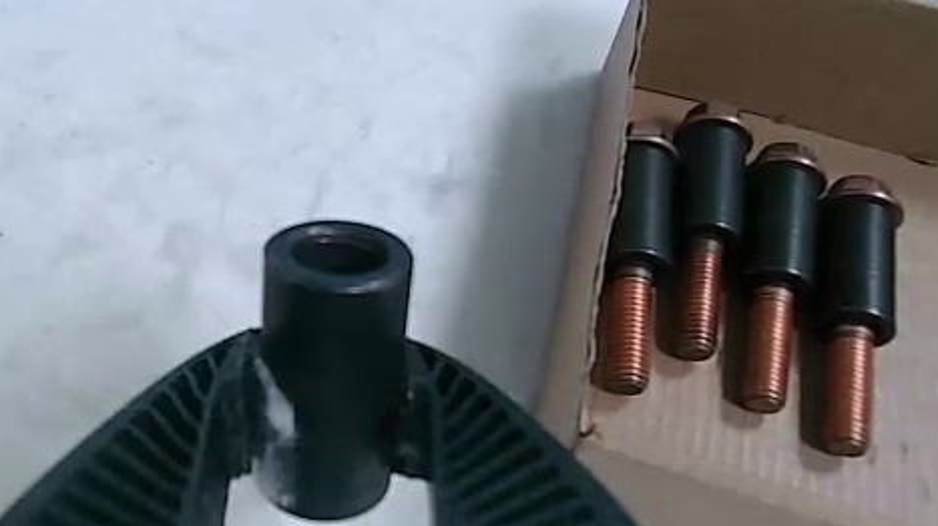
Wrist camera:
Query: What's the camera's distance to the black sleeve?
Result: 115 mm
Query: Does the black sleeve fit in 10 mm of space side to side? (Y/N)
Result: N
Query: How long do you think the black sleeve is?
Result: 42 mm
